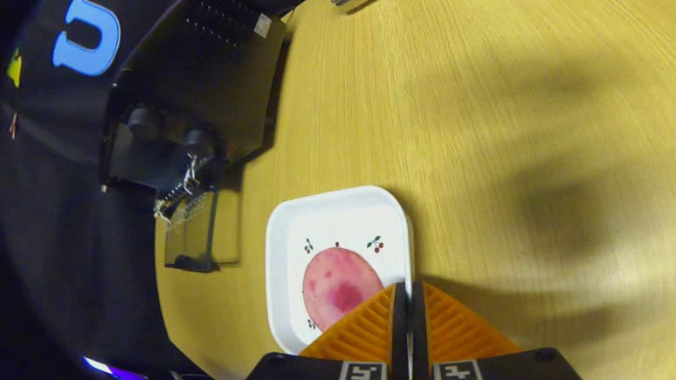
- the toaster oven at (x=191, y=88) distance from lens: 24.1cm
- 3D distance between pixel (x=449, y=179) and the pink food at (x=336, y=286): 11.5cm
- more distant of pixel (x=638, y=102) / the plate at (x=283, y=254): The plate at (x=283, y=254)
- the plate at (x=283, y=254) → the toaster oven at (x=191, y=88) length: 19.9cm
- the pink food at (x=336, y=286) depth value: 19.5cm
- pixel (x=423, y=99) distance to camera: 18.5cm
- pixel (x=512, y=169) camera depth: 13.5cm
